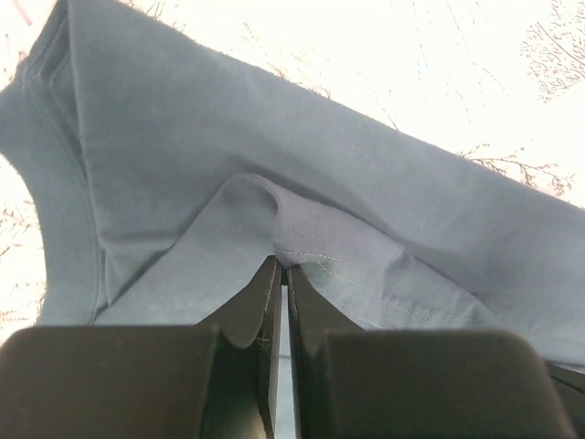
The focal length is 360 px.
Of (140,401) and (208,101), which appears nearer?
(140,401)

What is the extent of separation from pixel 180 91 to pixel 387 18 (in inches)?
3.75

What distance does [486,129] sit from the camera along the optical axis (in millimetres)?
193

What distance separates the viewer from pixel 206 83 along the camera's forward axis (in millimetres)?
149

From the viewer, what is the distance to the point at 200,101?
153mm

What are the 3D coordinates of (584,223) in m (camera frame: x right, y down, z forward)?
(0.203, 0.000, 0.240)

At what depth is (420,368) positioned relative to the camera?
3.1cm

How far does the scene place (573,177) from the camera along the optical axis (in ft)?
0.737

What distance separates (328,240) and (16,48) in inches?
5.90

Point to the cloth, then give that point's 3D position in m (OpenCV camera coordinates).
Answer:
(302, 183), at (0.009, -0.020, 0.184)

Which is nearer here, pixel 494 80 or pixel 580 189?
pixel 494 80

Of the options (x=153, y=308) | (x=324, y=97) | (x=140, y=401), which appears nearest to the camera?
(x=140, y=401)

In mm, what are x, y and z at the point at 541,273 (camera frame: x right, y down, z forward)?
(188, 37, 259)

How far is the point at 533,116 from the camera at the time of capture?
0.196 metres

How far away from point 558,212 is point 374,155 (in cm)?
14.4

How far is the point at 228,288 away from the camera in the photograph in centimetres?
19.5

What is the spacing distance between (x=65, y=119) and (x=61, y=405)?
14.9 cm

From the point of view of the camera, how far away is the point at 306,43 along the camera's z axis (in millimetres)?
153
